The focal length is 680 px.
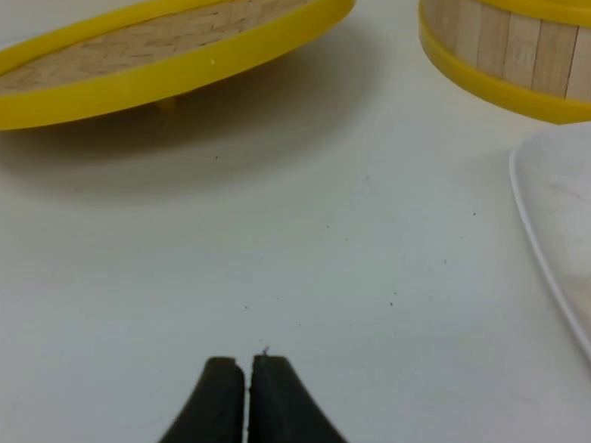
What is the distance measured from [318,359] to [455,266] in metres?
0.079

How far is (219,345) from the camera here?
0.287 metres

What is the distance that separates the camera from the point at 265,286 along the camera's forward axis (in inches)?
12.26

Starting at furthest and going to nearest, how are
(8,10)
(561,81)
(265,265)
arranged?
(8,10), (561,81), (265,265)

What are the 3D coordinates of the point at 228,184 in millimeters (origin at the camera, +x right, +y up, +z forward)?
(-36, 20, 371)

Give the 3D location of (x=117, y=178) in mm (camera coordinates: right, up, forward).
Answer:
(-101, 25, 383)

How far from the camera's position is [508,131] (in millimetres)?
386

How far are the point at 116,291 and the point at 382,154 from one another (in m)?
0.162

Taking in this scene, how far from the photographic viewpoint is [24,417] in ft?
0.875

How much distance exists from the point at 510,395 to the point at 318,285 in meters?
0.092

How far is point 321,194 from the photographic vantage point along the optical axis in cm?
35.8

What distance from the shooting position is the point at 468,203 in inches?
13.53

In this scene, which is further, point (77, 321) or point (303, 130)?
point (303, 130)

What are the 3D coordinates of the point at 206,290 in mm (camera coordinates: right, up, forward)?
(-41, -32, 312)

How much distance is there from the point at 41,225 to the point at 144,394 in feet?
0.437

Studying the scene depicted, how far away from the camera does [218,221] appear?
1.144 feet

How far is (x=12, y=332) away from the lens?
0.301m

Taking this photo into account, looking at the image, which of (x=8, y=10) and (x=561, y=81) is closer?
(x=561, y=81)

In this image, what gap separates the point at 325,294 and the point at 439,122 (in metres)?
0.145

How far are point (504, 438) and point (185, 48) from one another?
313 mm

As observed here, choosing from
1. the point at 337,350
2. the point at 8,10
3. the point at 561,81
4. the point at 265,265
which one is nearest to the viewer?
the point at 337,350

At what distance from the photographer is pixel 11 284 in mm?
325

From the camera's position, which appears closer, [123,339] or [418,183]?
[123,339]
